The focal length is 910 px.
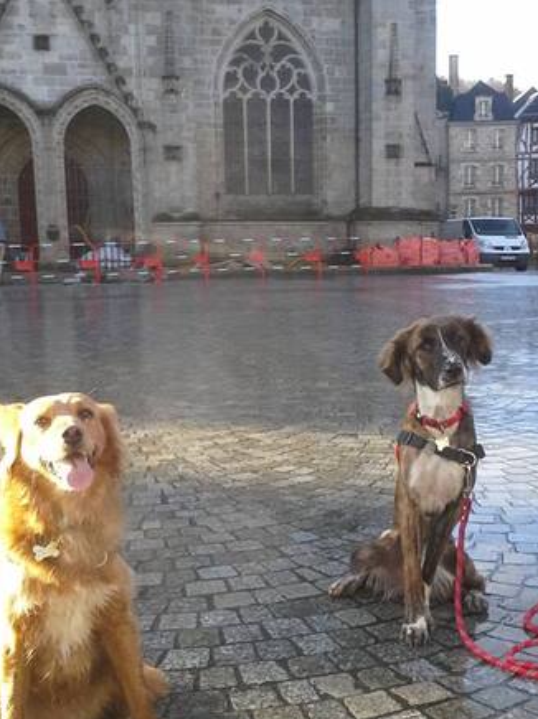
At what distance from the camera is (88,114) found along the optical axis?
98.8ft

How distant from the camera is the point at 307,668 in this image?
3349 mm

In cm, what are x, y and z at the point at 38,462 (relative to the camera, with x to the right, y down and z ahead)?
(-62, 28, 250)

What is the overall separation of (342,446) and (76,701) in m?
4.12

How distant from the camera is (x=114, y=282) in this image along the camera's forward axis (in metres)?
26.6

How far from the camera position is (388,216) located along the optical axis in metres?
30.3

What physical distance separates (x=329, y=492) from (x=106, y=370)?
508 cm

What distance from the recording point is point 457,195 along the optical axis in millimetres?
76217

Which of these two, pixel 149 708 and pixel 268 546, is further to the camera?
pixel 268 546

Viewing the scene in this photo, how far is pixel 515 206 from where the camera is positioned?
75216mm

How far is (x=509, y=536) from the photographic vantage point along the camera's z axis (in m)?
4.70

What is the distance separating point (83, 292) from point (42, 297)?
5.00 ft

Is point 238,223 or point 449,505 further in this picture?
point 238,223

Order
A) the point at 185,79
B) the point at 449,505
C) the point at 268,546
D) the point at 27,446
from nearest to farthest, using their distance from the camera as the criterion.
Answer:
1. the point at 27,446
2. the point at 449,505
3. the point at 268,546
4. the point at 185,79

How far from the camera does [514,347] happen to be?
38.4 ft

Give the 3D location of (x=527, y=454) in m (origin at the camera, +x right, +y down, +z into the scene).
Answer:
(1.80, 0.66, 6.30)

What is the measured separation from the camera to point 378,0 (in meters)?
29.6

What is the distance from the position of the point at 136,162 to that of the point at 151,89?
2.36 meters

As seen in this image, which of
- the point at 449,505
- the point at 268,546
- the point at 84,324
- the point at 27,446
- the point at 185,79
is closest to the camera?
the point at 27,446

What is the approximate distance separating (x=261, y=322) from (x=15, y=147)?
756 inches

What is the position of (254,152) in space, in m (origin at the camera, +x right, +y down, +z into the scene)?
(-0.48, -7.13, 31.55)

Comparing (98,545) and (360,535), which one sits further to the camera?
(360,535)

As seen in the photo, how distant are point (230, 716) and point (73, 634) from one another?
2.39ft
